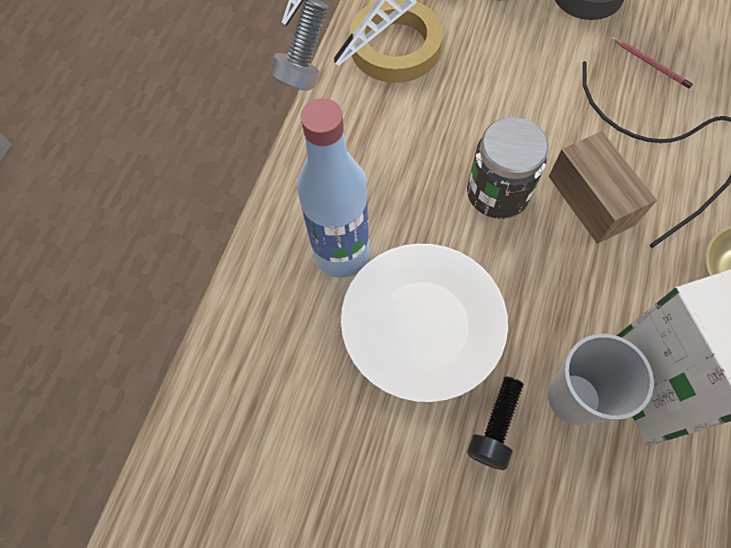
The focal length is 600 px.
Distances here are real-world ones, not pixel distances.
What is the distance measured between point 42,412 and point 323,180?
1.06 metres

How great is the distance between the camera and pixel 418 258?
617mm

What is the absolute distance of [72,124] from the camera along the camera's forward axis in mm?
1529

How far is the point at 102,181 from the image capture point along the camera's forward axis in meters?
1.46

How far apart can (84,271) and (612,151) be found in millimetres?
1177

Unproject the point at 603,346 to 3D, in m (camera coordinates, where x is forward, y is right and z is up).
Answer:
(0.512, 0.204, -0.062)

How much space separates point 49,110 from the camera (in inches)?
60.96

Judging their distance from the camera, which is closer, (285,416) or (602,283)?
(285,416)

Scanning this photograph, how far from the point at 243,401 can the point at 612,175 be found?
1.420ft

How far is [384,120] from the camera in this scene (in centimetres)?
70.5

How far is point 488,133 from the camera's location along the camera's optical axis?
0.58 m

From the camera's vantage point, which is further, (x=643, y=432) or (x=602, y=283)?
(x=602, y=283)

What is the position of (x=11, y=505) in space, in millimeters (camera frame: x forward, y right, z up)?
(1172, -696, -455)

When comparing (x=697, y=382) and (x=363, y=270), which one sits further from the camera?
(x=363, y=270)

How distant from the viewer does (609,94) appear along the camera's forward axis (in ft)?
2.33

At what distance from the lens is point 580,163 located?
61.3cm

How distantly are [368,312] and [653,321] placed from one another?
259 mm
